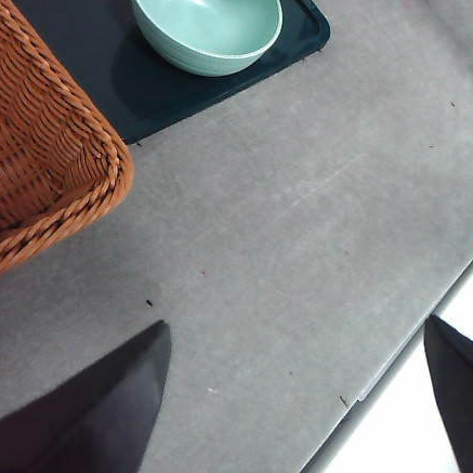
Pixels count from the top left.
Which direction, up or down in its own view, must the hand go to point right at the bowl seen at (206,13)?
up

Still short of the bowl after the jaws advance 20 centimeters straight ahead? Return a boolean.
True

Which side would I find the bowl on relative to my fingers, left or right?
left

